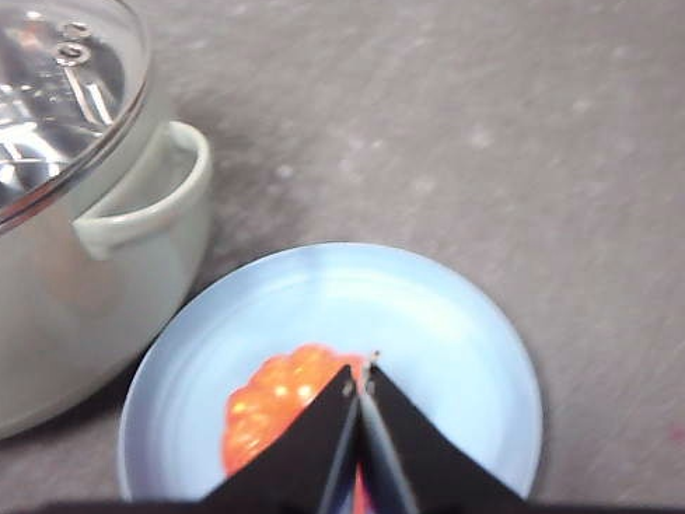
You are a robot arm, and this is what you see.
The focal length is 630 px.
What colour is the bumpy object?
Orange-red.

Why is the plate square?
It isn't square; it's round.

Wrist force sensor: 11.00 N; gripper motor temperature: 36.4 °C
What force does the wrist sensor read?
The wrist sensor reads 11.00 N.

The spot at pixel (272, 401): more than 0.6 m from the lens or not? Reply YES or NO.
NO

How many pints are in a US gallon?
8 pints.

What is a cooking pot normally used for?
It is used for cooking food such as soups, stews or pasta.

